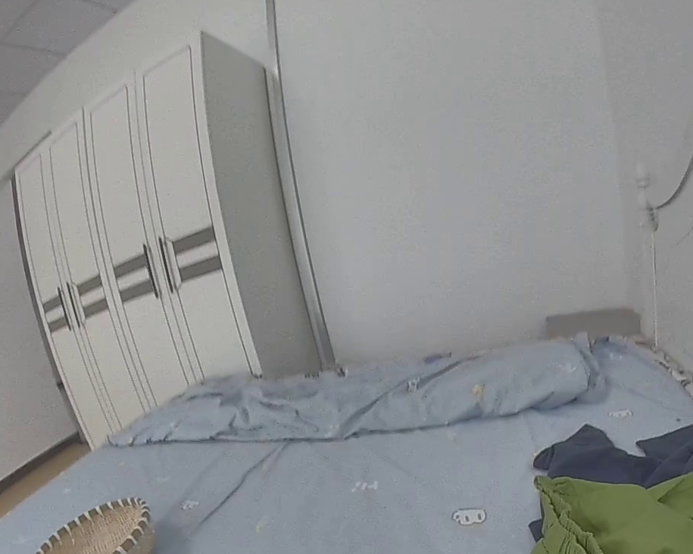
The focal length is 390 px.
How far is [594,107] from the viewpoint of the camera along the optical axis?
153.0cm

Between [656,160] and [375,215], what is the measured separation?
1.262 meters

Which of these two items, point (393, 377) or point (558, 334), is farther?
point (558, 334)

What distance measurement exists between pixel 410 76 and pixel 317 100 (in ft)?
1.523

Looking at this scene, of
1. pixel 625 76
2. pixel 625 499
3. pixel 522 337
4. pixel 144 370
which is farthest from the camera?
pixel 144 370

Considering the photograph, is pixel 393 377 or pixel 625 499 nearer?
pixel 625 499

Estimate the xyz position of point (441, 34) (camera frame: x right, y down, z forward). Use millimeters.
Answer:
(359, -1165, 1779)

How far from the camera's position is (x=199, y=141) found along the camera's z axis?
5.529 ft

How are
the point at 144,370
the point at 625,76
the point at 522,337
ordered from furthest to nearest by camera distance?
1. the point at 144,370
2. the point at 522,337
3. the point at 625,76

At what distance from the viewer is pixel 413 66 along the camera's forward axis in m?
1.842

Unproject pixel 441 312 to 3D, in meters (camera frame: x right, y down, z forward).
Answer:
(0.448, 0.165, 1.877)

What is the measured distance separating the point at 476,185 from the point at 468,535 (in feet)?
5.247

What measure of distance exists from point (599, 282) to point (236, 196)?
5.411 ft

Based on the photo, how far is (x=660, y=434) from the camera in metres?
0.513

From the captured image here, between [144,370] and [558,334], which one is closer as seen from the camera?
[558,334]

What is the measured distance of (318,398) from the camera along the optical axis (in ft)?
3.521

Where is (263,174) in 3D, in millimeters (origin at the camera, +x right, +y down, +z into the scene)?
(-405, -489, 1994)

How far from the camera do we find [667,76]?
0.785 metres

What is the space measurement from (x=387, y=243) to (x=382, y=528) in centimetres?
154.3

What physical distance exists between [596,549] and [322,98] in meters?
2.140

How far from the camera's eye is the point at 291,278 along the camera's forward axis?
6.725 feet

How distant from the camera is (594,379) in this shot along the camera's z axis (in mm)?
756

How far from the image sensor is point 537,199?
1665 millimetres
